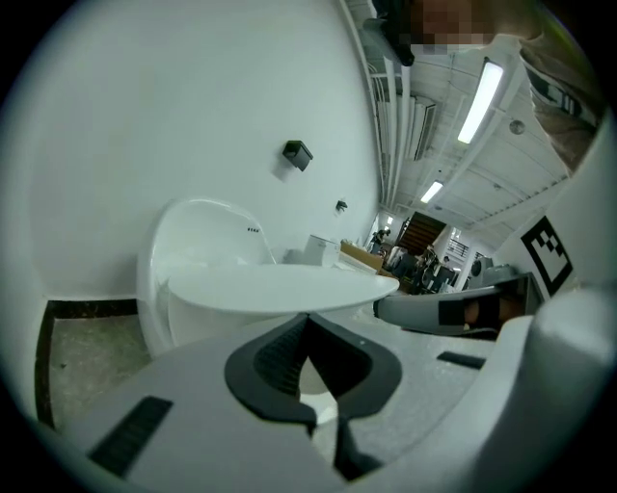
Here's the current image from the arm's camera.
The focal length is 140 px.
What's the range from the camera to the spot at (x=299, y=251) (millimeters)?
1438 mm

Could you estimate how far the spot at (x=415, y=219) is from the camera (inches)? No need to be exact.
178 in

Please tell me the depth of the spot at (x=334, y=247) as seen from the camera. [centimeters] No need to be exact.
127 cm

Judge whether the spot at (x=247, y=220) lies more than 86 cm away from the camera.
No

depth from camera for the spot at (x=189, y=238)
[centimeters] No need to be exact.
31 cm

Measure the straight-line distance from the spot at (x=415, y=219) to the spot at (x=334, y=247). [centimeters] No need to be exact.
500 cm

